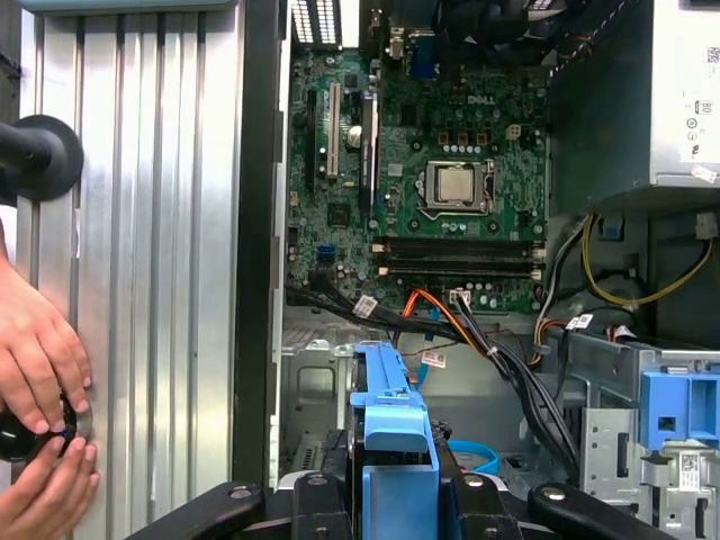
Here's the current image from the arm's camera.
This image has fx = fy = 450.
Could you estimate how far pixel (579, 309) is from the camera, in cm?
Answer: The depth of pixel (579, 309) is 42.9 cm.
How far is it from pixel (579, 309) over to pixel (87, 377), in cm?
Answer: Straight-line distance, pixel (579, 309) to pixel (87, 377): 48.1 cm.
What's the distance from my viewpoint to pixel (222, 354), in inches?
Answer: The range from the camera to pixel (222, 354) is 17.1 in.
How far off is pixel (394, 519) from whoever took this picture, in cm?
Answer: In camera coordinates, pixel (394, 519) has a depth of 12.3 cm.
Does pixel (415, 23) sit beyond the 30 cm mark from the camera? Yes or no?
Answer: yes
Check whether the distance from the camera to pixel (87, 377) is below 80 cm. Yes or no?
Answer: yes
